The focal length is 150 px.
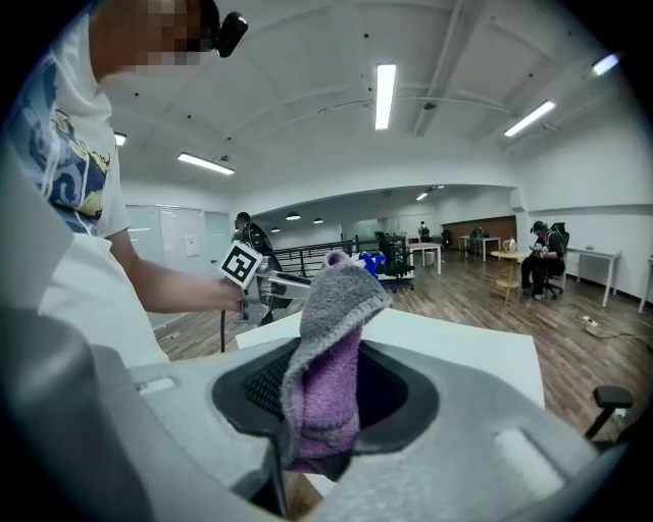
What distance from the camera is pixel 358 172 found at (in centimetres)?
312.3

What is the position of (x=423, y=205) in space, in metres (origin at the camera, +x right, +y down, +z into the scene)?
(3.559, -2.145, 5.090)

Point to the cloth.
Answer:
(332,347)

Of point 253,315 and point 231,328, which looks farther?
point 231,328

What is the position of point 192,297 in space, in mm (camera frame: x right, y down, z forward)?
(-260, 66, 233)

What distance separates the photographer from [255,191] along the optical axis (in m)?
3.679

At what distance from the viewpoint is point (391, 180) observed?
3.045 m

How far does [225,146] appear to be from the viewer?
8.432ft

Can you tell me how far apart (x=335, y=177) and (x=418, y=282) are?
295.3 cm

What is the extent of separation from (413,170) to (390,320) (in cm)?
363.3

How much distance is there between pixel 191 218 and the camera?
2.813 metres

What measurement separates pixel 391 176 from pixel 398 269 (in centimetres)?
205.0

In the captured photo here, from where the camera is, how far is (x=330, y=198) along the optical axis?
3439 millimetres

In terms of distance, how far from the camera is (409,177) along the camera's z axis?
2.948 m

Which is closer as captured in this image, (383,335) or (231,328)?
(383,335)

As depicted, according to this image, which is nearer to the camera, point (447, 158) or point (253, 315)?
point (253, 315)

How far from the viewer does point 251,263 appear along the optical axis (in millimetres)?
260

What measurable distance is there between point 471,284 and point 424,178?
7.998 ft
